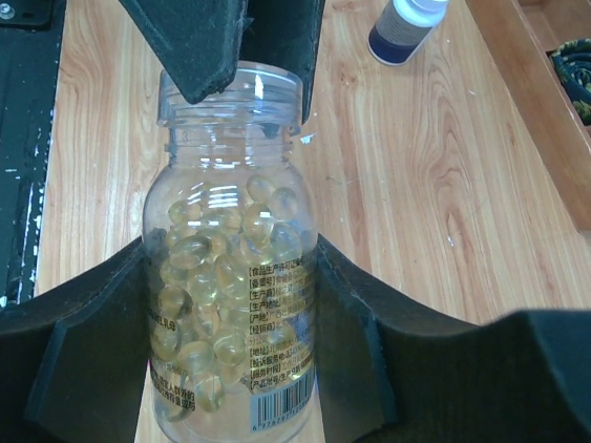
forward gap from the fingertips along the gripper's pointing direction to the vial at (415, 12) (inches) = 11
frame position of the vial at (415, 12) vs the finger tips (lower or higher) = higher
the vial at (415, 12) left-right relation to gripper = right
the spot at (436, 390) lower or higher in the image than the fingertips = lower
